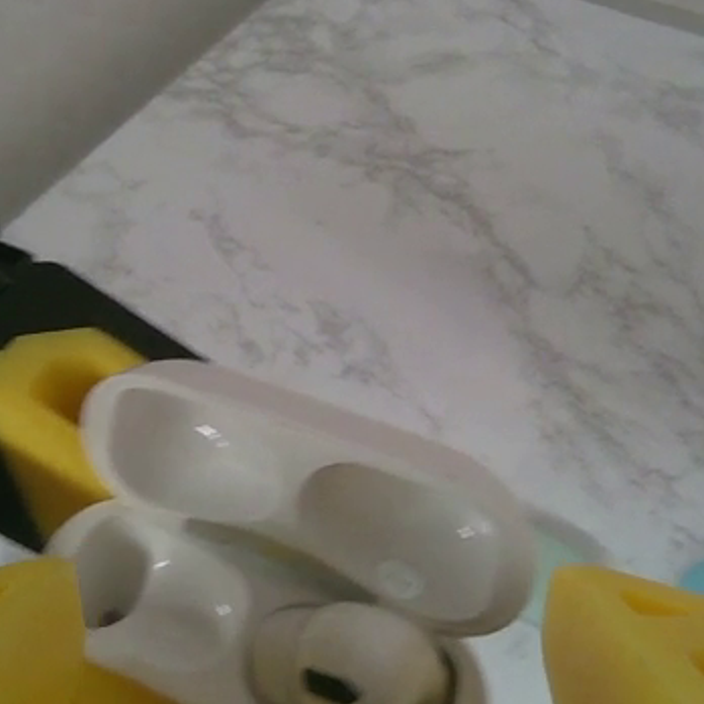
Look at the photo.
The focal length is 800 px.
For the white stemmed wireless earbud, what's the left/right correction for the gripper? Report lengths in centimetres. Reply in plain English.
Centering the tool tip on the white stemmed wireless earbud calls for a sideways translation of 0.5 cm to the right.
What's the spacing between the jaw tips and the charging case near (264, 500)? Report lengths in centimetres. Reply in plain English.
Distance from the fingertips to the charging case: 1.5 cm.
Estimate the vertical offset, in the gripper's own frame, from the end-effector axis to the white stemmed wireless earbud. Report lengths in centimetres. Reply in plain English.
To line the gripper up with the white stemmed wireless earbud in its own frame, it must move 0.7 cm down.
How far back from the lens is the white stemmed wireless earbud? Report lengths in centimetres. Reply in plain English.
The camera is separated from the white stemmed wireless earbud by 9.2 cm.
